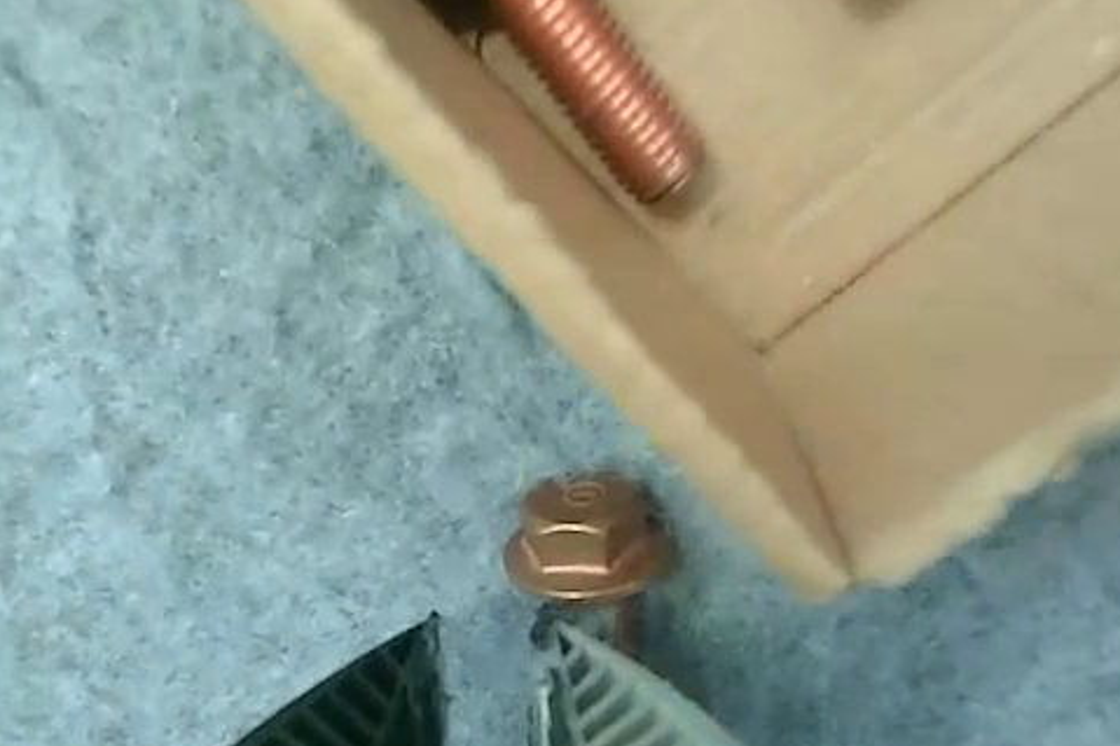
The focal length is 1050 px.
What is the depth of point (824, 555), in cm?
8.2
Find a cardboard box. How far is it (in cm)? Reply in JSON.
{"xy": [672, 349], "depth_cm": 8.5}
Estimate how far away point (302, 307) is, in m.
0.130
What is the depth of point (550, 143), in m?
0.109
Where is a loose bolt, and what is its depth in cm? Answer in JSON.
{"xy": [590, 546], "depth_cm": 12.5}
